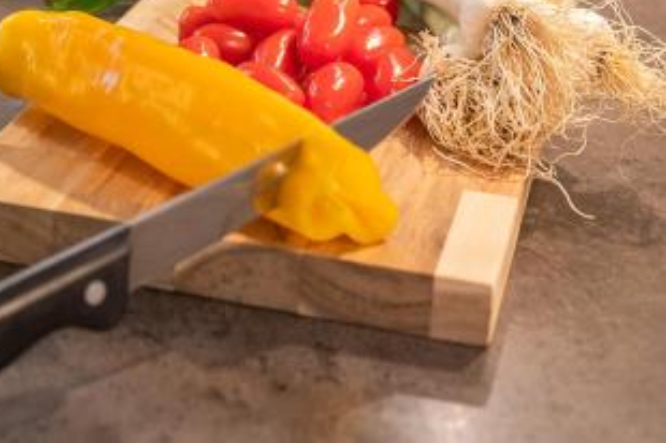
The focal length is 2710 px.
Prompt: How much is the distance from the yellow bell pepper at column 185, row 115 to the pile of cherry tomatoes at column 308, row 41?
Response: It's about 0.11 m.

